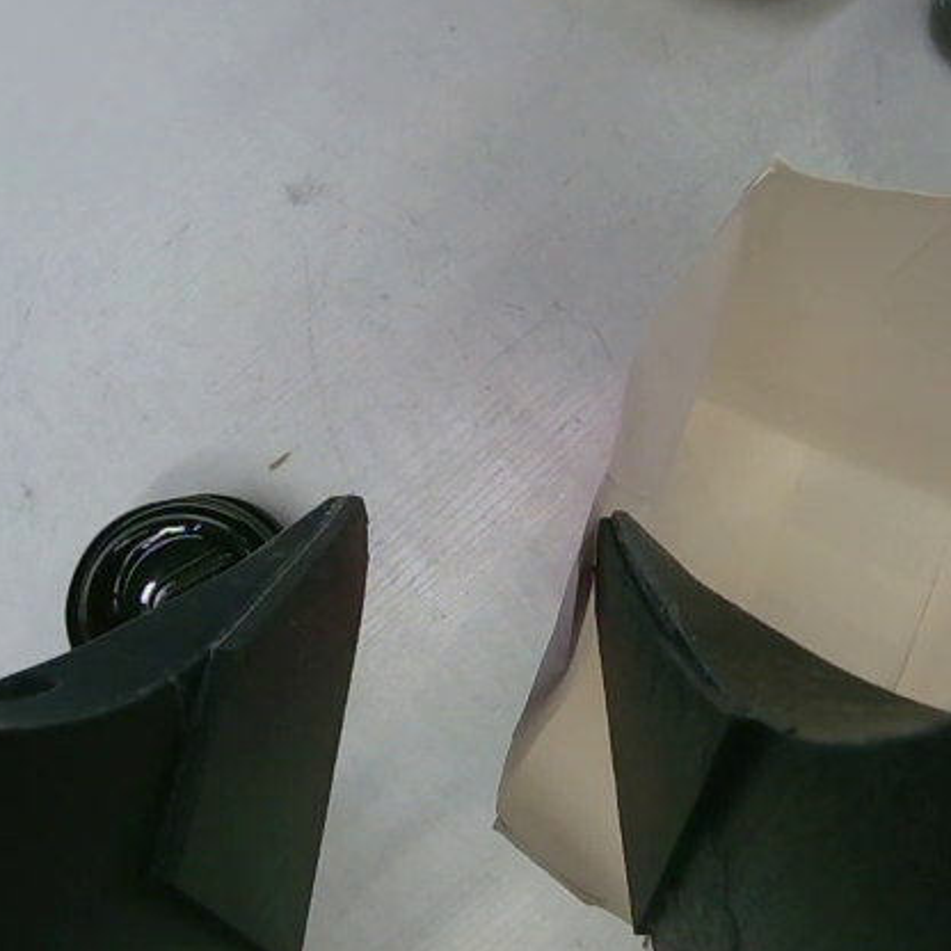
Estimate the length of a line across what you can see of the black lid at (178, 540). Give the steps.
True size ≈ 8.0 cm
Endpoints: (67, 601), (247, 503)
Apparent size = sqrt((247 - 67)^2 + (601 - 503)^2) = 205 px
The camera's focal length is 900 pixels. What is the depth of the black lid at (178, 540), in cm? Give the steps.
Distance = focal length * true size / apparent size = 900 * 8.0 / 205 = 35.1 cm
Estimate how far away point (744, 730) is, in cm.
6.1
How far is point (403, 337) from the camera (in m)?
0.42
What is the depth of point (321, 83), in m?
0.44
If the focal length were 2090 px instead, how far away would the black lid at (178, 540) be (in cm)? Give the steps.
Distance = focal length * true size / apparent size = 2090 * 8.0 / 205 = 81.6 cm
